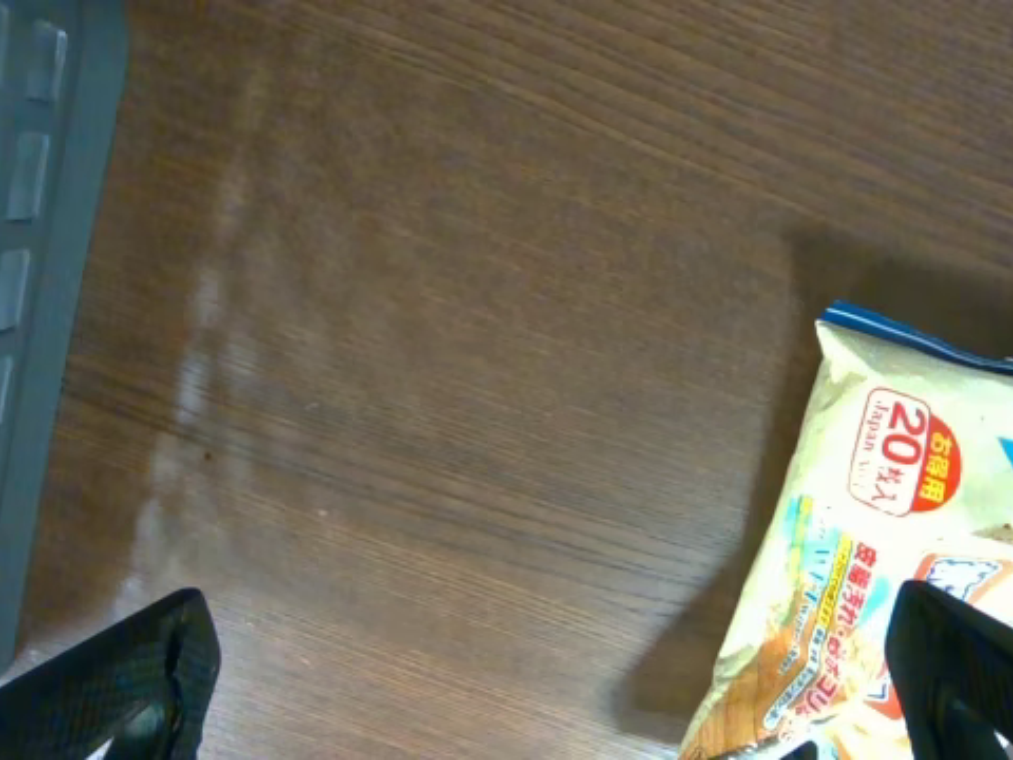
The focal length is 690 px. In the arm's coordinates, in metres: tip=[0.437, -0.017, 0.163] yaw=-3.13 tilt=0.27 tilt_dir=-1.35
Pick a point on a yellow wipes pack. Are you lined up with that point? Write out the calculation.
Yellow wipes pack: at (978, 571)
Spot straight below the gripper: (580, 383)
Error right in the picture ≈ 0.133 m
Error up in the picture ≈ -0.051 m
Picture right, in the arm's axes = (cos(yaw), sin(yaw)) = (cos(-3.13), sin(-3.13)) = (-1.000, -0.012)
Picture up, in the arm's axes = (-sin(yaw), cos(yaw)) = (0.012, -1.000)
Move = error right × picture right + error up × picture up = 0.133 × (-1.000, -0.012) + (-0.051) × (0.012, -1.000) = (-0.134, 0.049) m
New position = tip + move = (0.437, -0.017) + (-0.134, 0.049) = (0.303, 0.032) m
Distance to move = √((-0.134)² + 0.049²) = 0.143 m
Lined up (within 0.02 m)? 0.143 ≥ 0.02, so no
